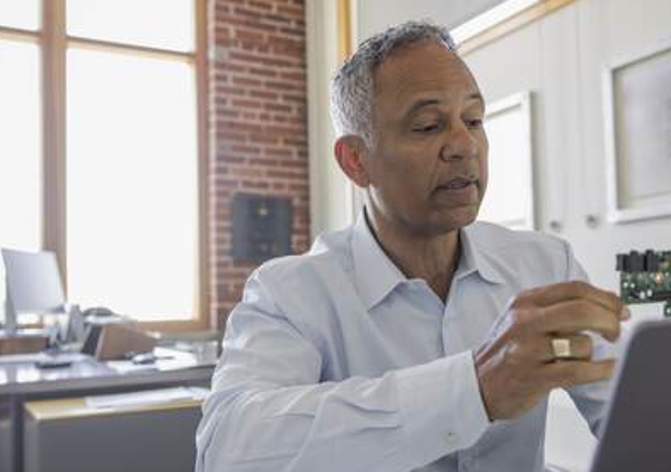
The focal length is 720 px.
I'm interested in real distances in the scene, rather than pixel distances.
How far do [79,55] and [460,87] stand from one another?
388 cm

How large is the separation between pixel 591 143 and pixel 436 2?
56.9 inches

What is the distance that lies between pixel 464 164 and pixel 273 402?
548mm

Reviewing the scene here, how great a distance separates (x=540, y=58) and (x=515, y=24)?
239mm

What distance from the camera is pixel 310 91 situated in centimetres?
510

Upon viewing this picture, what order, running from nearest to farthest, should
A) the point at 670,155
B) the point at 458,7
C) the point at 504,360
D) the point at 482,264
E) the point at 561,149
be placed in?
the point at 504,360
the point at 482,264
the point at 670,155
the point at 561,149
the point at 458,7

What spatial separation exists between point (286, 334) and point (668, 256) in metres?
0.57

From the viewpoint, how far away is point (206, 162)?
487 centimetres

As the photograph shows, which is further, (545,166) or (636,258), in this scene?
(545,166)

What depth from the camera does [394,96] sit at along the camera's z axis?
4.14ft

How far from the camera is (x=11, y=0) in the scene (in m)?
4.43

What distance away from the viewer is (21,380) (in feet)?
7.45

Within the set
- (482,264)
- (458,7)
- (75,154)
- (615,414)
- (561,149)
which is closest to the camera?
(615,414)

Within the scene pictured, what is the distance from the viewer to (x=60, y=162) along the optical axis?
4.42 m

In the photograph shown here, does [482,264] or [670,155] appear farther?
[670,155]

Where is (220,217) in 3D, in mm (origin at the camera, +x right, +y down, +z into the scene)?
(-750, -119, 4735)

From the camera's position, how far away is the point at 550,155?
3.10m

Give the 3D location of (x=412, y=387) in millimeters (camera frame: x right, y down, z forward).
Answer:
(85, 167, 791)

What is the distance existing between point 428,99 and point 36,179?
3.72m

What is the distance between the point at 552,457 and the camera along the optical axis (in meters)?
2.90

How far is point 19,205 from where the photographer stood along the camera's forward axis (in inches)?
170

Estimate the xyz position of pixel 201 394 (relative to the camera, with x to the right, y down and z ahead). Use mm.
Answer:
(-443, 525, 2374)

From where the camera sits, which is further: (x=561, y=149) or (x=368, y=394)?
(x=561, y=149)
